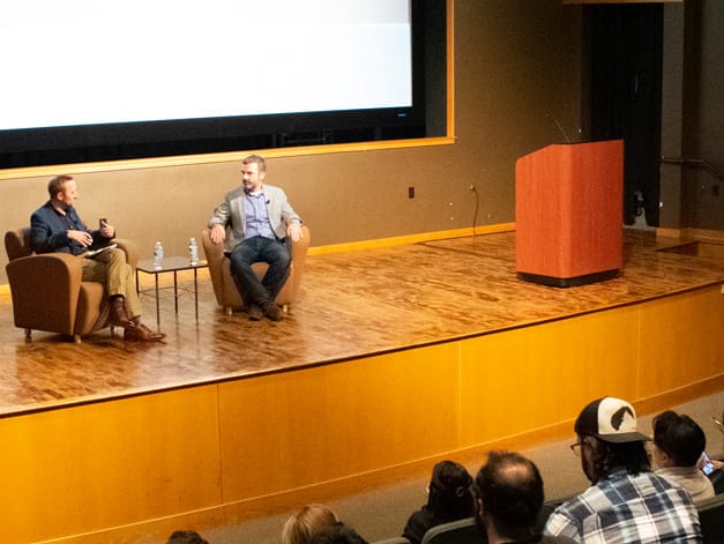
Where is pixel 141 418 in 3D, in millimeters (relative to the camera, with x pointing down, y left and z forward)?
(646, 971, 6317)

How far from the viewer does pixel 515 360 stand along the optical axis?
755 cm

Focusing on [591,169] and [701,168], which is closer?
[591,169]

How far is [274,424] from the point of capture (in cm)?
670

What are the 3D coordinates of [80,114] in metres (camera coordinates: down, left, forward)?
(-1.00, 1.79, 9.15)

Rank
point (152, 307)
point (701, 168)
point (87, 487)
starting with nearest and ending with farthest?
point (87, 487), point (152, 307), point (701, 168)

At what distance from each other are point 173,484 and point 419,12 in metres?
5.27

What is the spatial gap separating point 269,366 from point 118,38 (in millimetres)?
3367

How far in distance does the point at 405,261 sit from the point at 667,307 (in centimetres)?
226

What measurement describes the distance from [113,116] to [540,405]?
3.47 metres

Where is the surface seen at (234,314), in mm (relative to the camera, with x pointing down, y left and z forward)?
(242, 721, 8160)

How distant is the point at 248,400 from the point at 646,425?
2448 millimetres

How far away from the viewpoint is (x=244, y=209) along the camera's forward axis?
811 centimetres

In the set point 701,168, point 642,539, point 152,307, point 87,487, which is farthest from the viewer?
point 701,168

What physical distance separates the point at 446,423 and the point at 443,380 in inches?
8.7

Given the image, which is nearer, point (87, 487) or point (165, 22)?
point (87, 487)

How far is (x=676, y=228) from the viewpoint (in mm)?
10779

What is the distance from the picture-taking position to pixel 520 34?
11446 millimetres

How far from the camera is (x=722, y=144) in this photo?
1053 cm

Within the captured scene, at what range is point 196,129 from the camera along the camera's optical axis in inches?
380

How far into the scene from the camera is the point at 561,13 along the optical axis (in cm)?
1167

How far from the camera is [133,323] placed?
7502mm

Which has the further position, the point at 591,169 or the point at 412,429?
the point at 591,169
